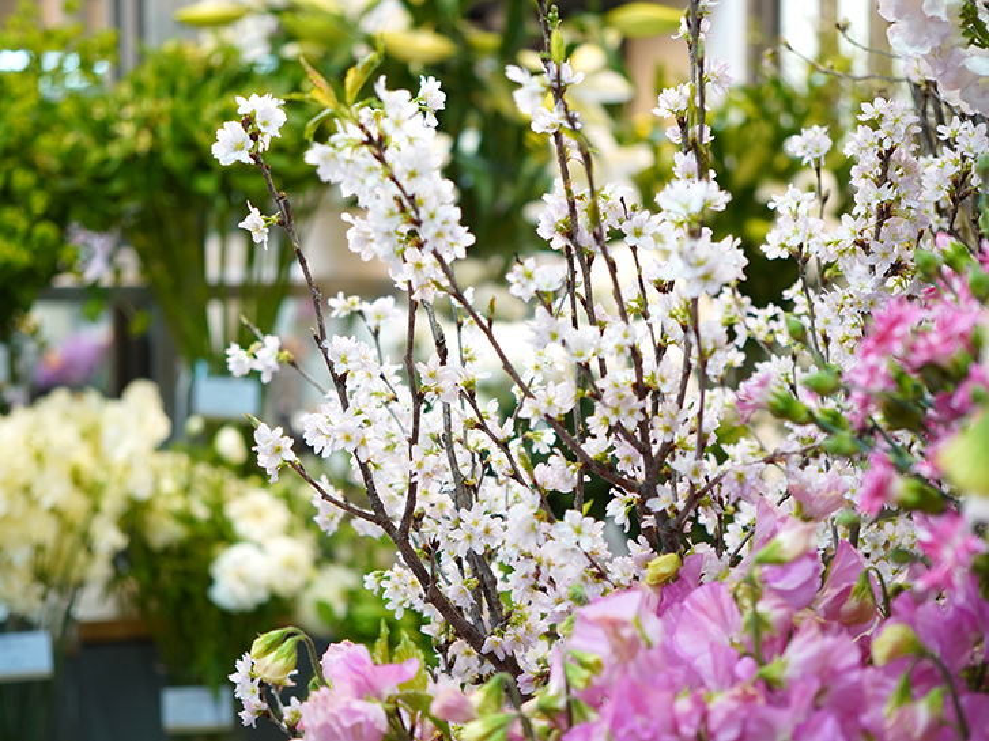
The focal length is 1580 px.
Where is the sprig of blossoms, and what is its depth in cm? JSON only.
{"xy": [249, 129], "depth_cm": 89.3}
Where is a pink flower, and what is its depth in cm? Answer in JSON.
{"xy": [363, 672], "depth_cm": 82.3}
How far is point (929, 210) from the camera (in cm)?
98.0
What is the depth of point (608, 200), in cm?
93.1
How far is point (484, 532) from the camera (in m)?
0.899
